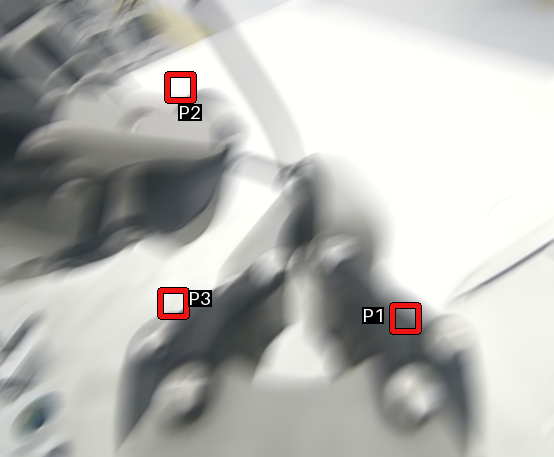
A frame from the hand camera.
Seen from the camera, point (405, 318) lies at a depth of 3.1in.
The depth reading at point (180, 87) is 17.9in.
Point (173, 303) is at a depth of 10.9in.
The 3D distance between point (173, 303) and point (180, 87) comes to 13.3in.
